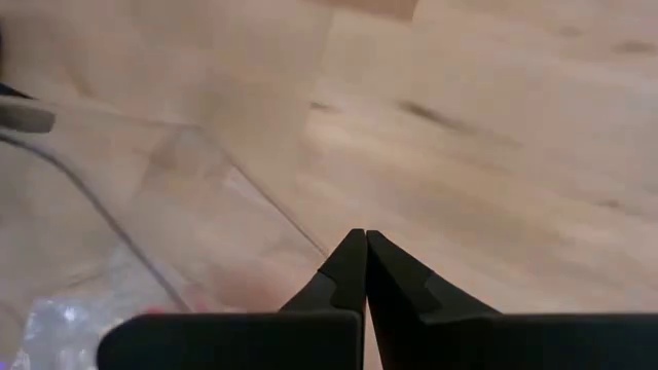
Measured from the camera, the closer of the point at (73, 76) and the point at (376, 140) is the point at (376, 140).
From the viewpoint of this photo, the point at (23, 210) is 289 mm away.
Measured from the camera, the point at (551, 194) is 131 mm away.
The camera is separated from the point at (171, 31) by 195 mm.
